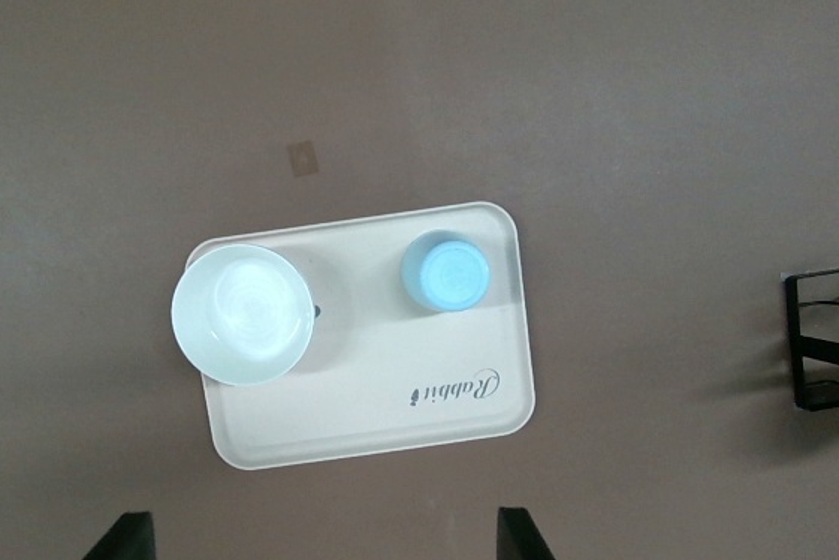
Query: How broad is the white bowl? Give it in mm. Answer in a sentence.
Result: The breadth of the white bowl is about 119 millimetres.
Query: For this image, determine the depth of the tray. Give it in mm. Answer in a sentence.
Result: By my estimate, the tray is 552 millimetres from the camera.
